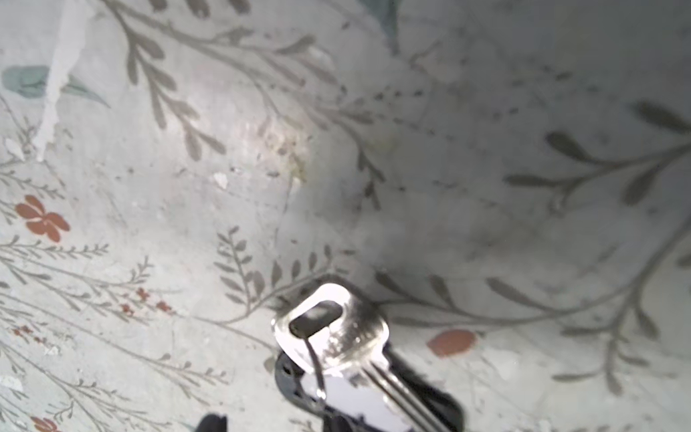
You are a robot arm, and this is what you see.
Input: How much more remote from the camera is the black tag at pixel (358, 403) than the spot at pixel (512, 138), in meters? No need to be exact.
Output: 0.05 meters.
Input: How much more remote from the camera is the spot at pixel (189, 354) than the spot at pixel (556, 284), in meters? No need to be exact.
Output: 0.04 meters.
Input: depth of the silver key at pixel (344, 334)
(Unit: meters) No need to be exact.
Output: 0.11 meters.
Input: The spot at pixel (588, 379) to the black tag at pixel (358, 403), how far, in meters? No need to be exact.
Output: 0.05 meters.
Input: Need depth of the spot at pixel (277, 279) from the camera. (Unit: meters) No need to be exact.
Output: 0.10 meters.
